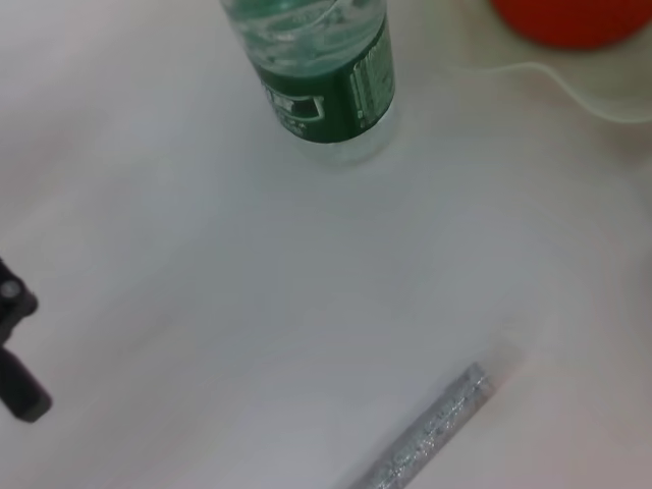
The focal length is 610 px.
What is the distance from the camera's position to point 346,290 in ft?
0.935

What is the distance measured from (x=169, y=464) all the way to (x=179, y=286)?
81 millimetres

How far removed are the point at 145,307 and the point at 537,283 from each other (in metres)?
0.183

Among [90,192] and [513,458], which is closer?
[513,458]

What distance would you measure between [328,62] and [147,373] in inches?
6.44

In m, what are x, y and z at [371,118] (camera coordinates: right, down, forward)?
(0.017, -0.056, 0.273)

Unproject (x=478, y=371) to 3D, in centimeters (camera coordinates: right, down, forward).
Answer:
(6.0, 5.2, 25.5)

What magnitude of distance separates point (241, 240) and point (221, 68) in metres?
0.102

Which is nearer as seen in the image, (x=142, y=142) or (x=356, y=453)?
(x=356, y=453)

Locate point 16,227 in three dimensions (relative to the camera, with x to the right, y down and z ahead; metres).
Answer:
(-0.165, -0.010, 0.325)

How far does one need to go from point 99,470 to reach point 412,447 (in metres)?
0.140

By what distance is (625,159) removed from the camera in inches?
11.19

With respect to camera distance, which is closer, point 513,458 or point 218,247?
point 513,458

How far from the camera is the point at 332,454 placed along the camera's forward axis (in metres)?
0.262

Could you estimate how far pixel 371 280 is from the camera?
285 millimetres

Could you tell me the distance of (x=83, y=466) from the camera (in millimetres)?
279

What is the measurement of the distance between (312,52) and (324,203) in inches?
3.62

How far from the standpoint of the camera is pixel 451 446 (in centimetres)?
25.6

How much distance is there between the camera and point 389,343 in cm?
27.4

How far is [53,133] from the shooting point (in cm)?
34.0

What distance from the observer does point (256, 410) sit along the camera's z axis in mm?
274
